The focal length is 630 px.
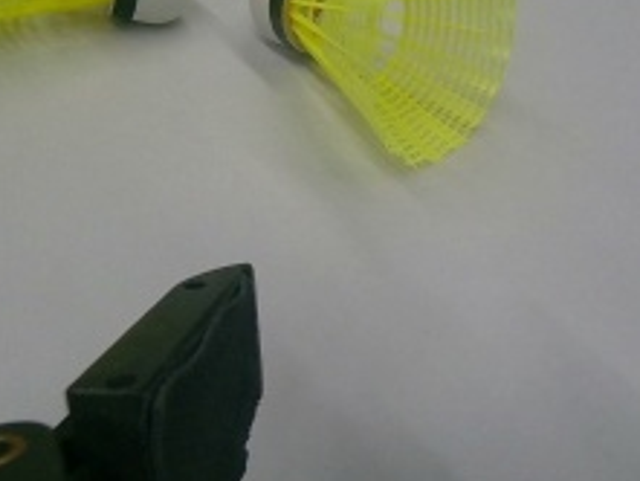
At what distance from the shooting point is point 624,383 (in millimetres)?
144

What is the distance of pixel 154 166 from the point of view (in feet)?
0.579

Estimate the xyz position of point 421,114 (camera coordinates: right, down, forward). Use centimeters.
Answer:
(3.2, -3.9, 19.4)

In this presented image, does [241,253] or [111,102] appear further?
[111,102]

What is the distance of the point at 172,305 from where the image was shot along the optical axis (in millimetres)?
85

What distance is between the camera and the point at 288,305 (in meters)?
0.151

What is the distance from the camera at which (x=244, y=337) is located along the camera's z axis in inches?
3.53

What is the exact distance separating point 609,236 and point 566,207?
0.051ft

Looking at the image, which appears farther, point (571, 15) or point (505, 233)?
point (571, 15)

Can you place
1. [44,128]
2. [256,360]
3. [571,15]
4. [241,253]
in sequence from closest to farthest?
[256,360], [241,253], [44,128], [571,15]

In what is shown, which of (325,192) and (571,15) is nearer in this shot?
(325,192)

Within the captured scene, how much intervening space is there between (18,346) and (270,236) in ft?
0.194

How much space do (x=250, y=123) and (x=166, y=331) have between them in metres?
0.123

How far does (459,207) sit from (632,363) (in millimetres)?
64

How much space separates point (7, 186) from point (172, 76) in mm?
59

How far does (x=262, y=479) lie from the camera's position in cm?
12.5

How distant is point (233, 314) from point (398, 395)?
6.4cm

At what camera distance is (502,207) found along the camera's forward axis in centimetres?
17.9

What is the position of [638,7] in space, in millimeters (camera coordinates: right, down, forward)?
(145, -107, 270)

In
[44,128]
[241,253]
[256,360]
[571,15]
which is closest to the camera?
[256,360]

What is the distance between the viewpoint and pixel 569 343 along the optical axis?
15.0cm

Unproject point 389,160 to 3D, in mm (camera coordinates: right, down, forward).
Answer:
(21, -24, 187)

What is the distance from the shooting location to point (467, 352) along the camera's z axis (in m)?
0.146
